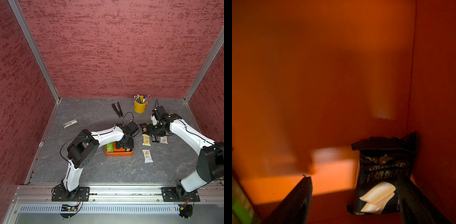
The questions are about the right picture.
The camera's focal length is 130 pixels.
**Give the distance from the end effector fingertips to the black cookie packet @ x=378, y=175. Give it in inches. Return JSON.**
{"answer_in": 0.8}

